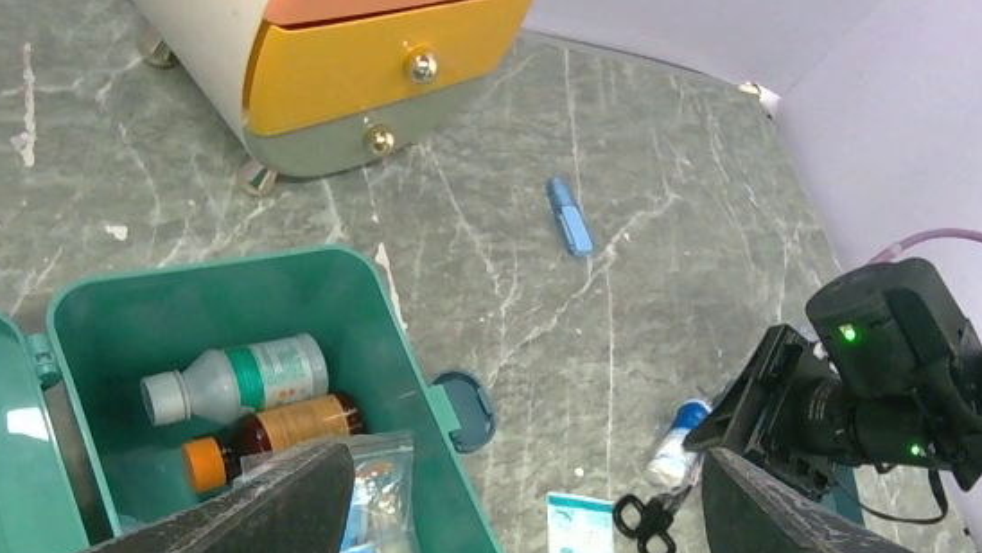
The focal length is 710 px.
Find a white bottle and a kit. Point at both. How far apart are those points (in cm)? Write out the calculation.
White bottle: pixel (232, 377), depth ≈ 40.7 cm
Kit: pixel (438, 535), depth ≈ 40.2 cm
Offset in the image plane ≈ 15.1 cm
Depth offset = 40.7 − 40.2 = 0.5 cm
Total distance = √(offset in the image plane² + depth offset²) = √(15.1² + 0.5²) = 15.1 cm
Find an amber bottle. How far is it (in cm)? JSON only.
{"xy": [284, 433], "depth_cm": 40.7}
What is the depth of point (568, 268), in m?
0.65
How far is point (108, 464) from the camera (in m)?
0.39
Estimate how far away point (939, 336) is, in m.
0.38
